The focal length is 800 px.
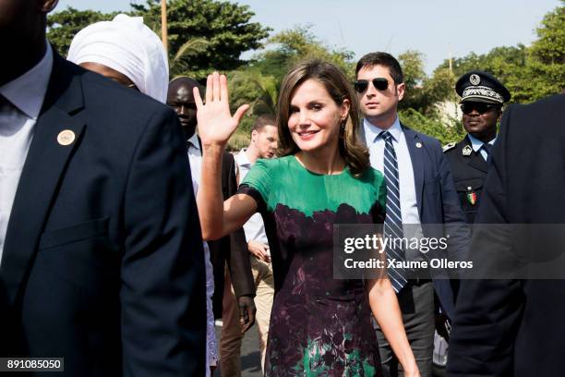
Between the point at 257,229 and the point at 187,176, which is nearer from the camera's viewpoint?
the point at 187,176

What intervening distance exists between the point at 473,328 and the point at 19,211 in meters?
1.19

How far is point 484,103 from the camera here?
22.2 ft

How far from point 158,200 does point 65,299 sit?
0.28 metres

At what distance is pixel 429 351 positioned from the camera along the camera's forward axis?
494 centimetres

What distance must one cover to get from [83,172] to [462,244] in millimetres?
3905

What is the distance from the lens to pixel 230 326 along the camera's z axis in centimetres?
604

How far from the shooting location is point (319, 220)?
3373mm

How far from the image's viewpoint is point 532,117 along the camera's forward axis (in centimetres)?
212

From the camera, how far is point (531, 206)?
205 cm

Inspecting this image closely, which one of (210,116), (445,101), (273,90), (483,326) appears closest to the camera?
(483,326)

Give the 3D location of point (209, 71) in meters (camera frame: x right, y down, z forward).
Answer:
(-3.99, -6.35, 43.59)

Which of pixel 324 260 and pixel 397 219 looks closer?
pixel 324 260

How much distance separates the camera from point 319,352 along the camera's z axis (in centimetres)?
321

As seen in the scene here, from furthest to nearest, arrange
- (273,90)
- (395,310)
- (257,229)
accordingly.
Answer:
(273,90), (257,229), (395,310)

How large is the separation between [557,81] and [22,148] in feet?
128

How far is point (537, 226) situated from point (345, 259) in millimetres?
1339

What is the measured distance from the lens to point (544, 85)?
3781 cm

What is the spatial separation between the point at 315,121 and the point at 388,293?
0.82m

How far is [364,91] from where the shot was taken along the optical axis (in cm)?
544

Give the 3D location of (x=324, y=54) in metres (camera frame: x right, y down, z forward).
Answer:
(2.34, -7.50, 44.72)

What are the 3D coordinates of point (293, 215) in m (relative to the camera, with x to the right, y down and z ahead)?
(0.04, 0.11, 3.37)

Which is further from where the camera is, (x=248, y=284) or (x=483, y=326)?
(x=248, y=284)
